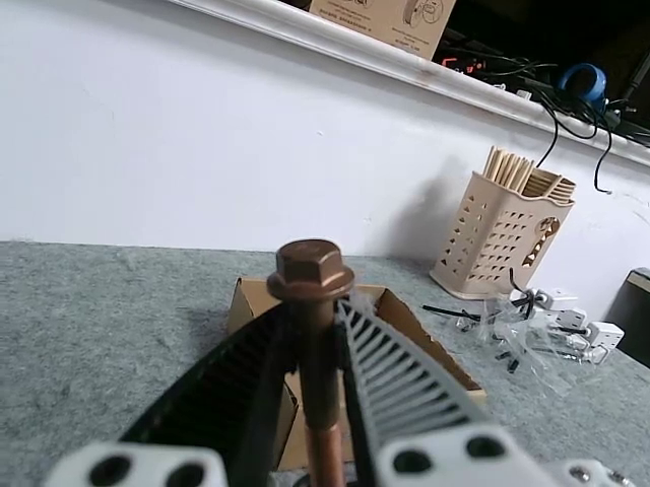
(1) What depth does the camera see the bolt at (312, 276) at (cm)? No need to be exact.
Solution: 11 centimetres
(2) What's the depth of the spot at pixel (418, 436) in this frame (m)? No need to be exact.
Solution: 0.08 metres
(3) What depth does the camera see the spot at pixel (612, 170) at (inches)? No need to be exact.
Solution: 33 inches
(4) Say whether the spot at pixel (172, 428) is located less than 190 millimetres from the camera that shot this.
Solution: Yes
